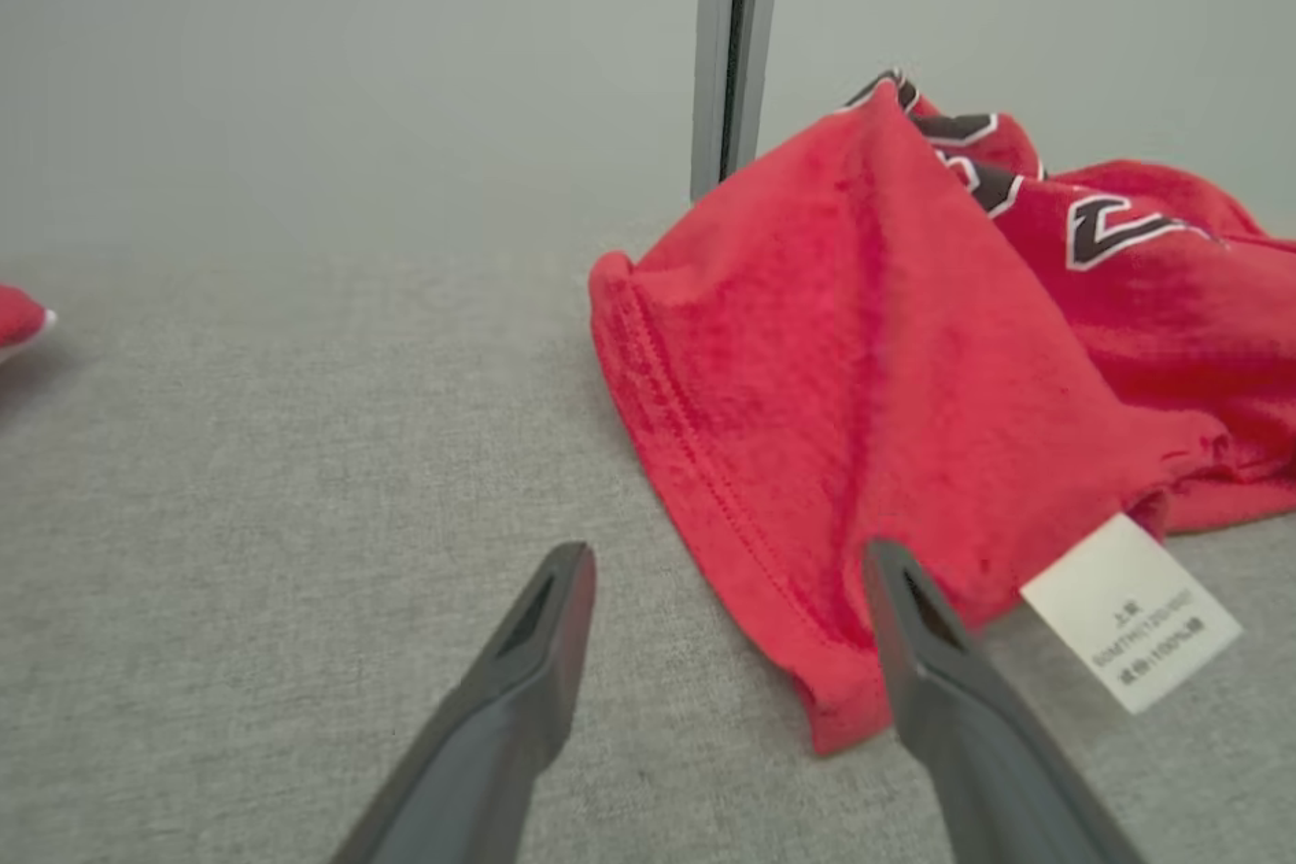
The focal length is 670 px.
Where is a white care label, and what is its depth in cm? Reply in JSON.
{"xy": [1121, 601], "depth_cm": 13.1}
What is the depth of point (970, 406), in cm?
17.1
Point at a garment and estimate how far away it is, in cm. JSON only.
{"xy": [944, 370], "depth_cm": 17.7}
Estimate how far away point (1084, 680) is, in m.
0.155
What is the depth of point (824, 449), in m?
0.181
